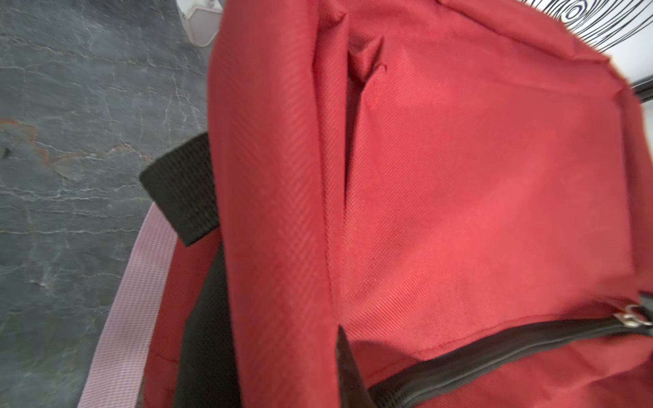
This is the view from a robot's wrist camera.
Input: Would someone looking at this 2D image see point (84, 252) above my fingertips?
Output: Yes.
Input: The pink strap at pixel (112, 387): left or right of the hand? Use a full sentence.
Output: Measured against the claw, the pink strap at pixel (112, 387) lies left.
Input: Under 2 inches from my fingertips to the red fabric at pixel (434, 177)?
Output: no
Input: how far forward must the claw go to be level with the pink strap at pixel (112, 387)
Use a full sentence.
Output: The gripper's remaining advance to be level with the pink strap at pixel (112, 387) is 0.2 inches.
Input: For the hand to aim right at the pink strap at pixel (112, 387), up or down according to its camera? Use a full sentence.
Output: Per the wrist feed, pointing the jaws at the pink strap at pixel (112, 387) needs a move down.
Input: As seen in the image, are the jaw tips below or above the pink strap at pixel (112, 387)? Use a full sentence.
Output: The jaw tips appear above the pink strap at pixel (112, 387) in the image.
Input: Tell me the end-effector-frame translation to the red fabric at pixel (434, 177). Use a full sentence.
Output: Using the gripper's own axes, the move from the fingertips to the red fabric at pixel (434, 177) is 2.0 inches to the right, 2.0 inches up and 1.5 inches forward.
